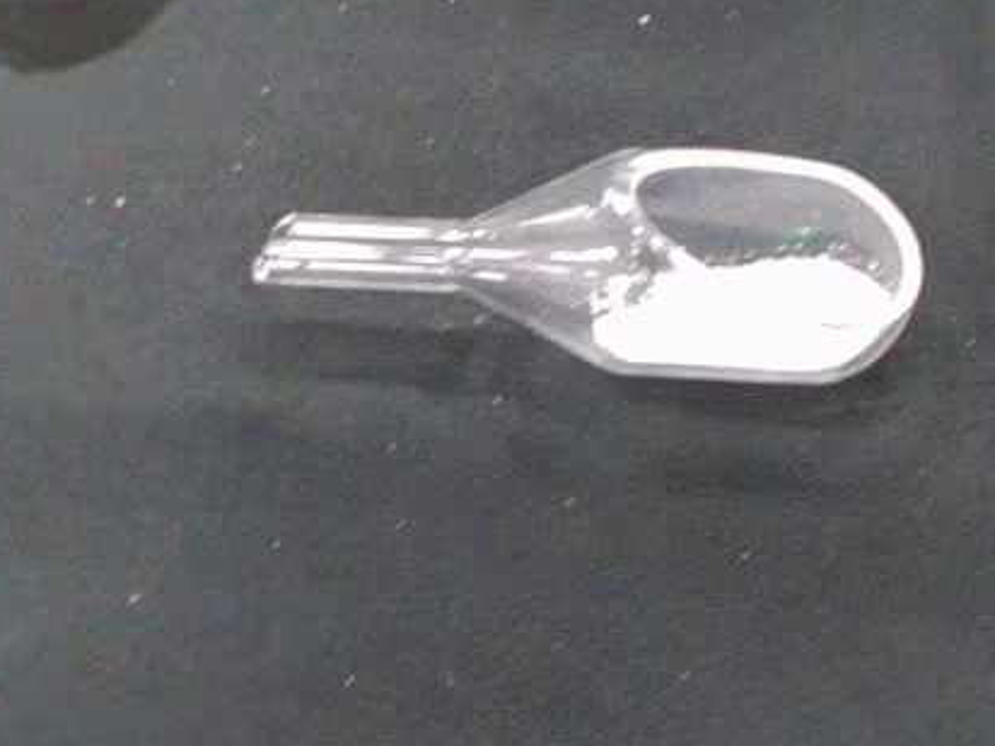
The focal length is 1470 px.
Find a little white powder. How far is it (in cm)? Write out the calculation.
Pixel: (740, 324)
Endpoints: (600, 315), (889, 315)
Size in the image = 889 - 600 = 289 px
Actual size ~ 4.5 cm
Depth = focal length * actual size / size in the image = 1470 * 4.5 / 289 = 22.9 cm
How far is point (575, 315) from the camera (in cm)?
22.8
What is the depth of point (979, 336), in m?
0.237
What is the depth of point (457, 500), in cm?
22.6
